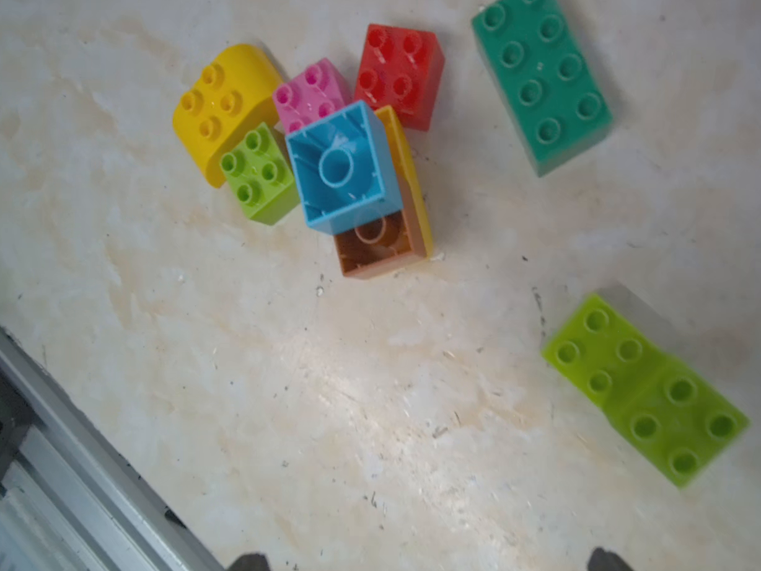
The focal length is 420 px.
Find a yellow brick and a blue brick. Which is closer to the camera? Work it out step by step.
Yellow brick: pixel (225, 107), depth ~ 20.0 cm
Blue brick: pixel (345, 174), depth ~ 15.5 cm
Comparison: 15.5 < 20.0
Closer to the camera: blue brick
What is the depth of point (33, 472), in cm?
27.5
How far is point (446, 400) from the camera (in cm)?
20.0
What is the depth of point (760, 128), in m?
0.159
